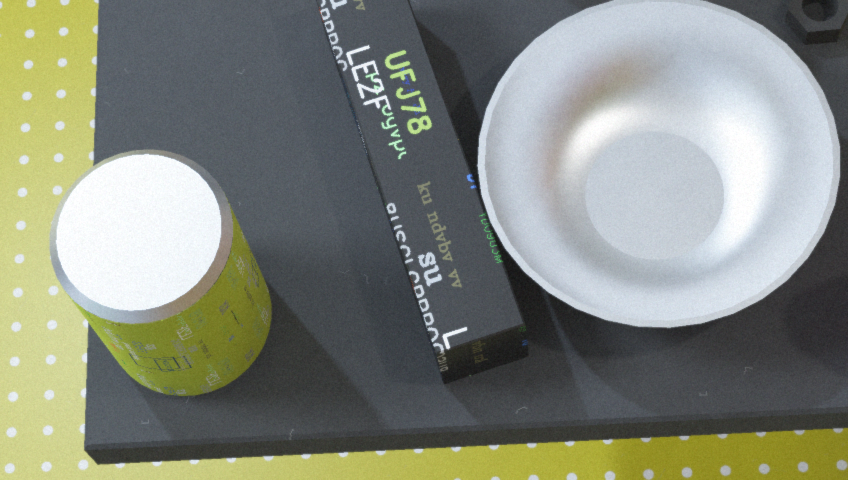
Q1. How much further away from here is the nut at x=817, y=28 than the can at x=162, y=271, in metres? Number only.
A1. 0.121

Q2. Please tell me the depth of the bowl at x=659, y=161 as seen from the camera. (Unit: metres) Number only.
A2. 0.892

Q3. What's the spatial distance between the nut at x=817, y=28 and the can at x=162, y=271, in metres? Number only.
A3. 0.324

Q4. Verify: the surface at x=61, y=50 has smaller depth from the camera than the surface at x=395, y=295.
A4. nope

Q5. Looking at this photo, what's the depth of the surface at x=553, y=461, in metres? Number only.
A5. 1.503

